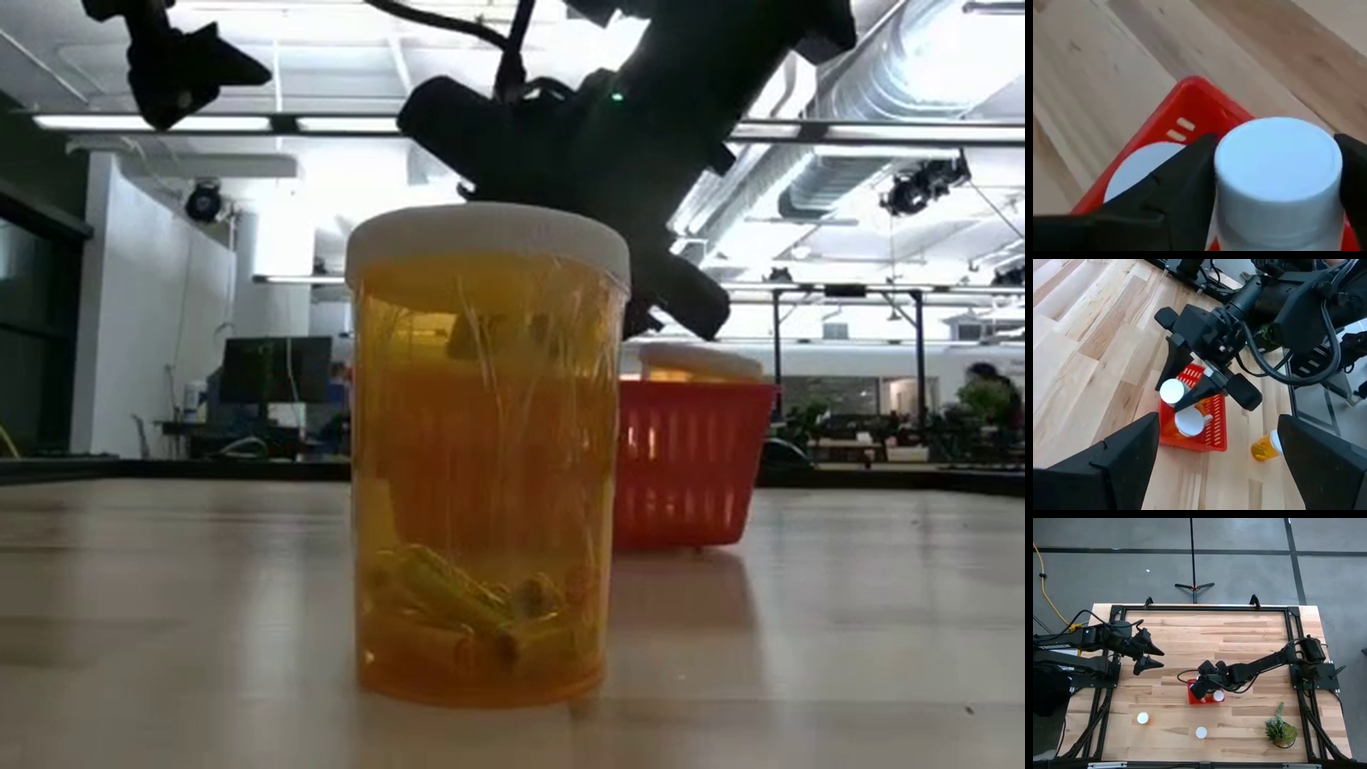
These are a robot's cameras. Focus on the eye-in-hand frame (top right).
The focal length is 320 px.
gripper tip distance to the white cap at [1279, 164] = 24 mm
